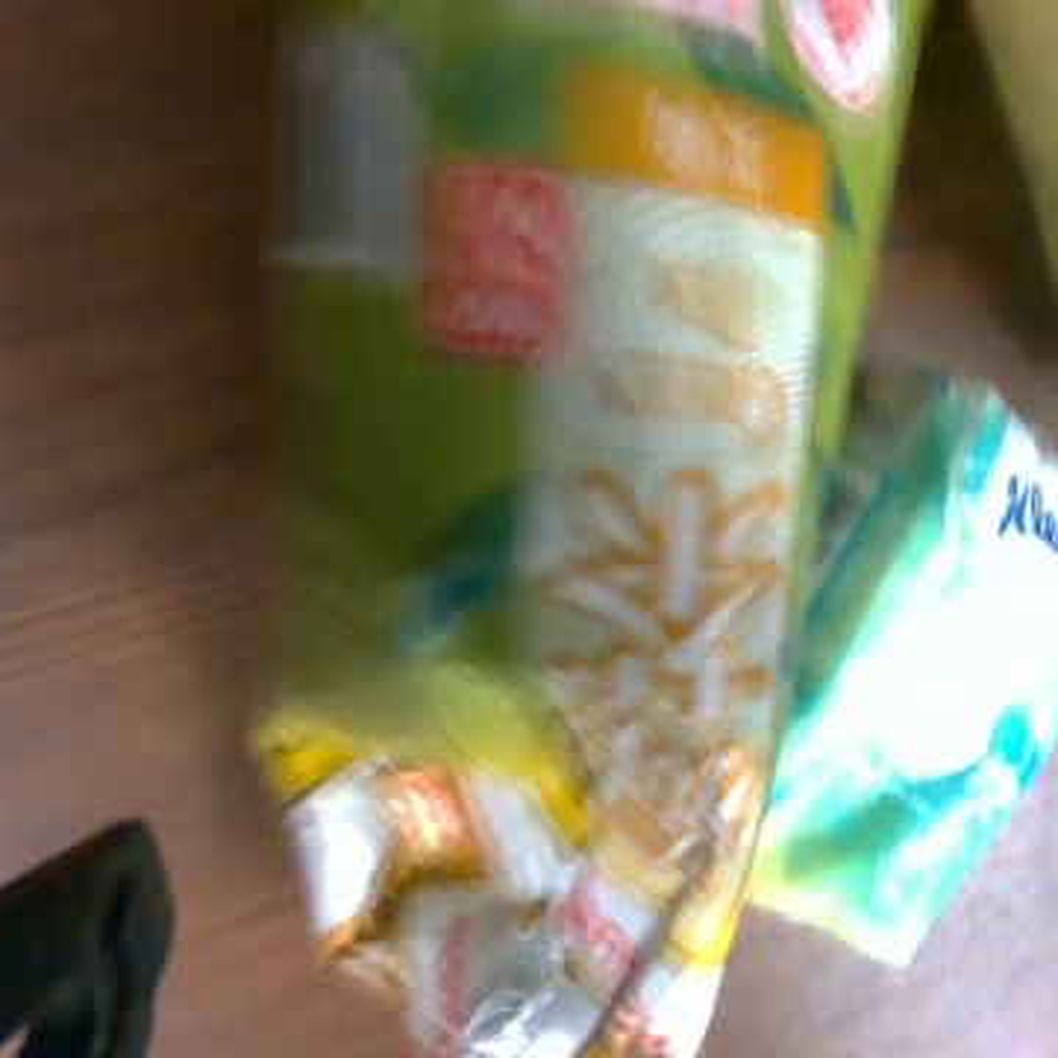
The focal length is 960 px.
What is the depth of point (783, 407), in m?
0.08
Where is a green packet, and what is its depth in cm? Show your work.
Position in the image: (977, 612)
Edges: (865, 951), (1028, 430)
Apparent size = sqrt((1028 - 865)^2 + (951 - 430)^2) = 546 px
Actual size ≈ 7.5 cm
Distance from the camera = focal length * actual size / apparent size = 960 * 7.5 / 546 = 13.2 cm
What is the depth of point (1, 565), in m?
0.11
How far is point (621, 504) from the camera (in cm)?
7.8
